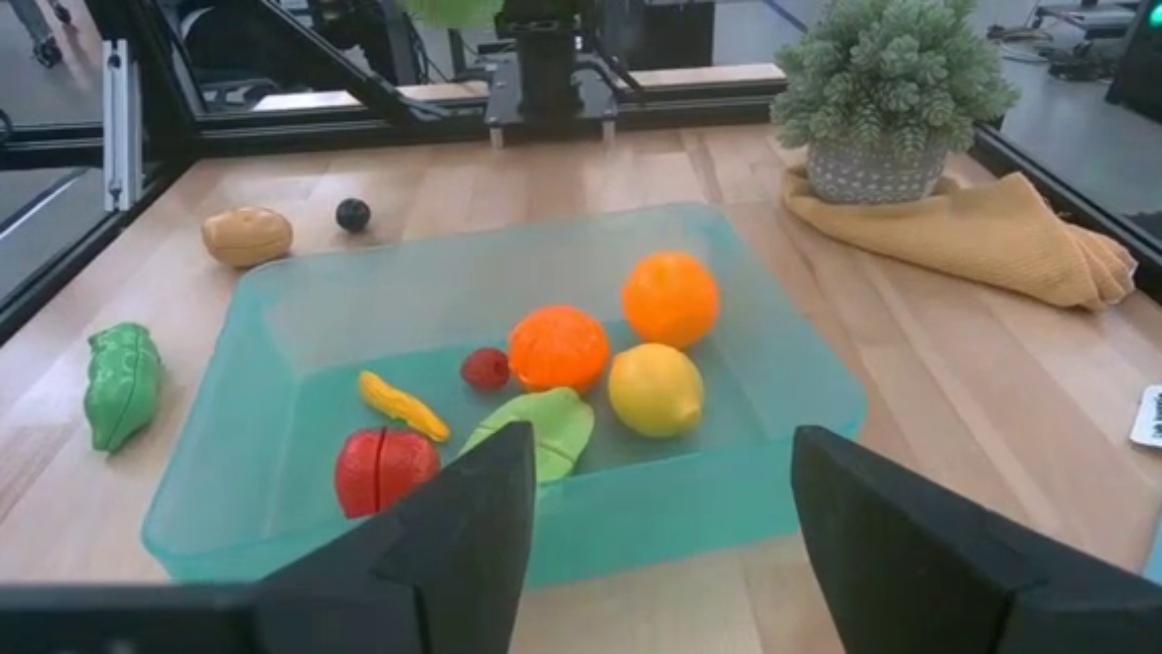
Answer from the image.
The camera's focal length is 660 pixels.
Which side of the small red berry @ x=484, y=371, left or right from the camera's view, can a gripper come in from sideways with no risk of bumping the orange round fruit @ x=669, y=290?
Left.
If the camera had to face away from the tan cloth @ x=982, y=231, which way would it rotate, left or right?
Left.
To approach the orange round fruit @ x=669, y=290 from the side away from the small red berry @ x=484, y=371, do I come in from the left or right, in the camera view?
Right.
